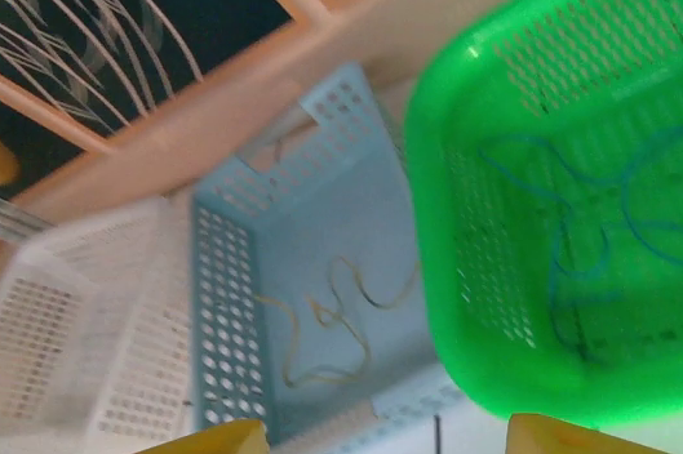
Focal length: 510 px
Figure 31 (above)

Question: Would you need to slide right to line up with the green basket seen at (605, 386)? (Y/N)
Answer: Y

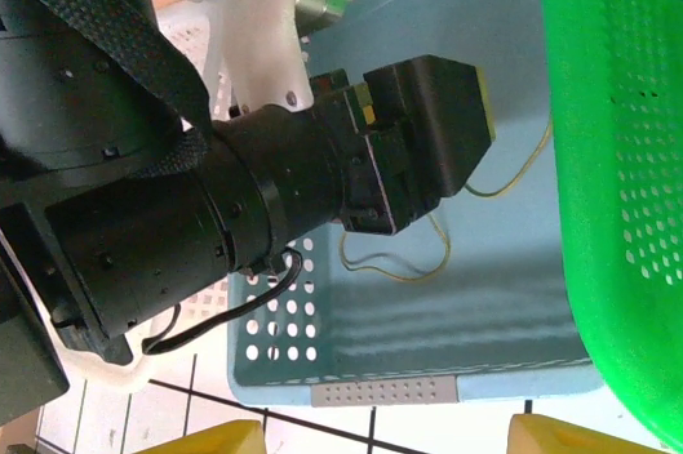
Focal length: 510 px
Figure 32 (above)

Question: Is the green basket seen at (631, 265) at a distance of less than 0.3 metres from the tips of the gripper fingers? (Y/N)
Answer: Y

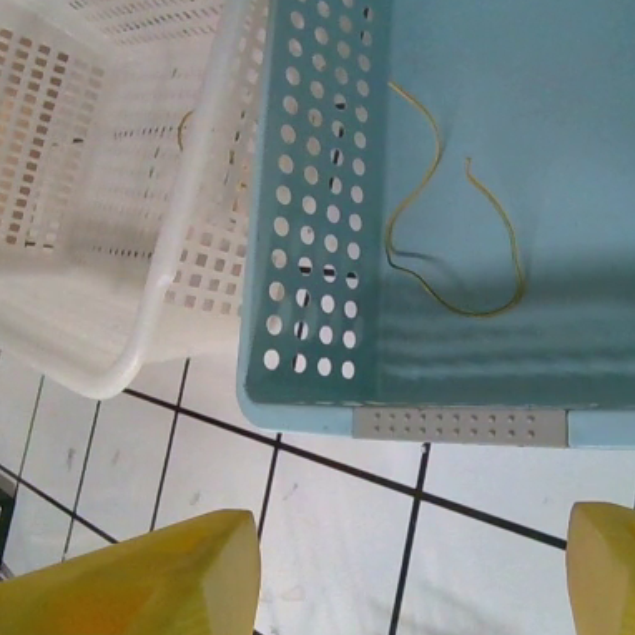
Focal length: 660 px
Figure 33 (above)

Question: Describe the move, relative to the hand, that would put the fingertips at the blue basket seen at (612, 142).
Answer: 0.089 metres to the right, 0.008 metres up, 0.209 metres forward

